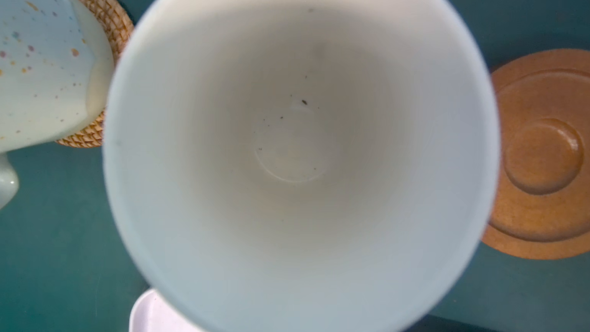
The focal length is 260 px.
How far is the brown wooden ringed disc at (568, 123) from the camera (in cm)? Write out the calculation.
True size ≈ 11.0 cm
Edges: (561, 257), (573, 49)
Size in pixels = sqrt((573 - 561)^2 + (257 - 49)^2) = 208 px
Depth = focal length * true size / size in pixels = 260 * 11.0 / 208 = 13.8 cm
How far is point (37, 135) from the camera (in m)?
0.13
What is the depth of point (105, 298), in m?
0.20
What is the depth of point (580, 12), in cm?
14.1
